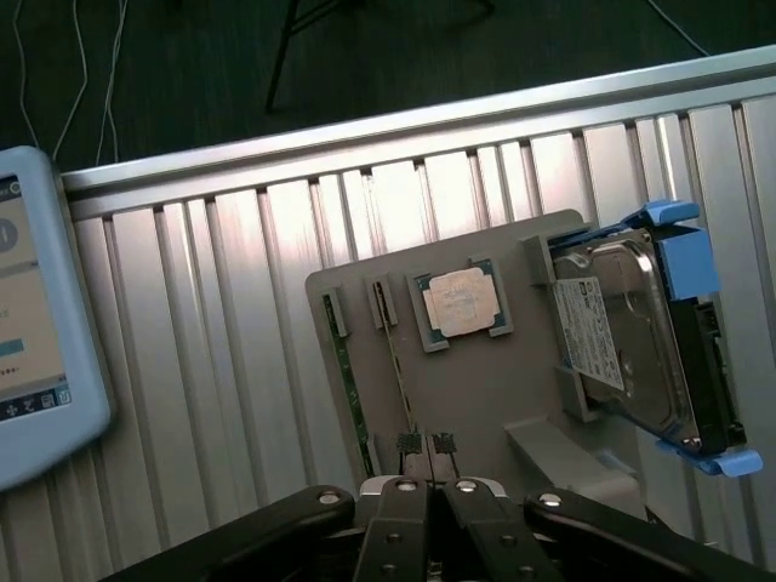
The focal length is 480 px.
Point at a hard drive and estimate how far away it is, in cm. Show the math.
Location: (643, 346)
Edges: (616, 236), (666, 440)
Apparent span = sqrt((666 - 616)^2 + (440 - 236)^2) = 210 px
Real span: about 10.0 cm
Distance = focal length * real span / apparent span = 480 * 10.0 / 210 = 22.9 cm
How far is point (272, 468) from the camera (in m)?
0.355
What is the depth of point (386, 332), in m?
0.346
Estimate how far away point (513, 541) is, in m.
0.081
